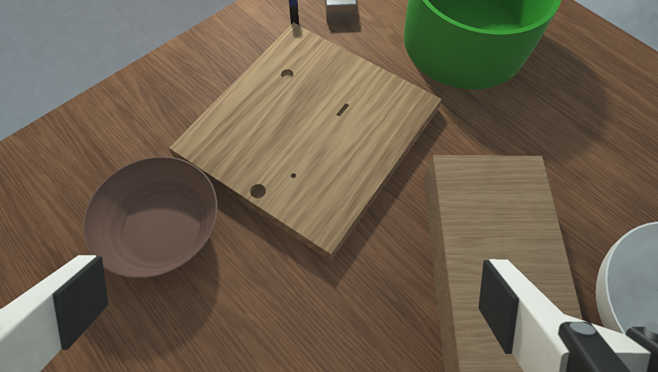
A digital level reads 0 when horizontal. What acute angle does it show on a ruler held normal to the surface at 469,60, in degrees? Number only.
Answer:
1
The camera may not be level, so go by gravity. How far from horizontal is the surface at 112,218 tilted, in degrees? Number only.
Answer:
50
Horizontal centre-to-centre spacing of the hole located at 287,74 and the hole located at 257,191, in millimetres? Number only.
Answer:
138
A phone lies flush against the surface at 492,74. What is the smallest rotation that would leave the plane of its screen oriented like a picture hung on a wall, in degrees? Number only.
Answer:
3
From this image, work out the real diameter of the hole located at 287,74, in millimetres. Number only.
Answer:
13
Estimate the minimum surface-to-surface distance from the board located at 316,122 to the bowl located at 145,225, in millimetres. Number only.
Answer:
14
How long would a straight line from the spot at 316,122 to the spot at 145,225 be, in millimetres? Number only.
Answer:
186
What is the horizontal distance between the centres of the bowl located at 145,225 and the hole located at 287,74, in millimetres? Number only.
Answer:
198
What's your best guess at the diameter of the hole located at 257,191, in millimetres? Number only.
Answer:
14
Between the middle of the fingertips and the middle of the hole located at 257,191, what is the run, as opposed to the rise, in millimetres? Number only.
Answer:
159
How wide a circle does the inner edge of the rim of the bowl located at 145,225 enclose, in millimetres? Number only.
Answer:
108
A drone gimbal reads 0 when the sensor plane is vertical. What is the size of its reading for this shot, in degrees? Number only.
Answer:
63
